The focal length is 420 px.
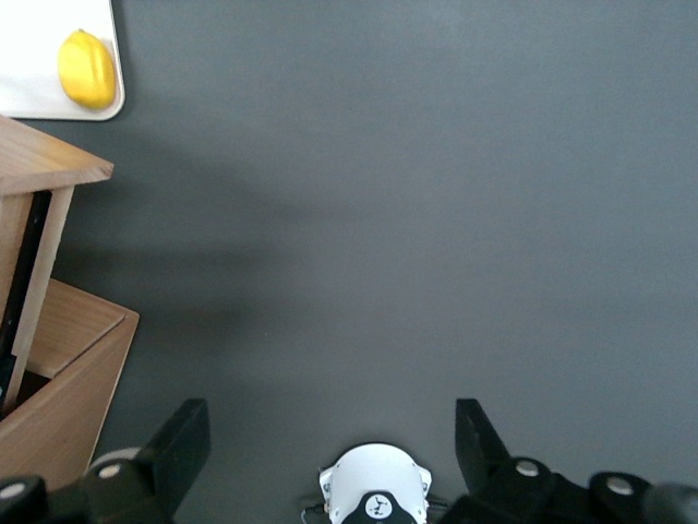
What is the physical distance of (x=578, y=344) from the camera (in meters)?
0.65

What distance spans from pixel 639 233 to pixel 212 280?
0.61 m

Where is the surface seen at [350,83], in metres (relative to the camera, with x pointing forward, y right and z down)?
(0.523, -0.004, -0.223)

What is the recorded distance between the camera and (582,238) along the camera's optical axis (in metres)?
0.59

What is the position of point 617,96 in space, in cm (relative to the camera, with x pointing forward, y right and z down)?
(53.2, 33.8, -21.2)

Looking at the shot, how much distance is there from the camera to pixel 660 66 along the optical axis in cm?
52.2

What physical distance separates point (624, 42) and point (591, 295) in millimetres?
339

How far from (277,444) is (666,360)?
2.112ft

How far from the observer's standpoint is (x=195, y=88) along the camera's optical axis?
1.713 ft

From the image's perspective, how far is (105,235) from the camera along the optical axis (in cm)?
58.1

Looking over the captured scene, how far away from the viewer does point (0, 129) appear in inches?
13.46

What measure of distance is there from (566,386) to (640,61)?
478mm

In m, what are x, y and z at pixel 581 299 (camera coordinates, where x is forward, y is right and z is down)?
(0.624, 0.341, 0.055)

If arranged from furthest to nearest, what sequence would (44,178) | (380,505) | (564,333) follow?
(564,333), (380,505), (44,178)

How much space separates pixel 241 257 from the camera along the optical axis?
0.59 metres

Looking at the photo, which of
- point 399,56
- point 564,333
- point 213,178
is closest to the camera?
point 399,56

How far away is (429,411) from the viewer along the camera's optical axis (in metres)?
0.68

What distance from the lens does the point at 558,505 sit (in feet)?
0.29

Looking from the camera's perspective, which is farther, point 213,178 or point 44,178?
point 213,178

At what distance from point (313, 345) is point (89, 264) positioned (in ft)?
1.12

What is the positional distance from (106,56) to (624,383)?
0.87 meters

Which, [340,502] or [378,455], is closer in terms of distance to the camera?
[340,502]

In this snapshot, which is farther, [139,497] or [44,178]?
[44,178]
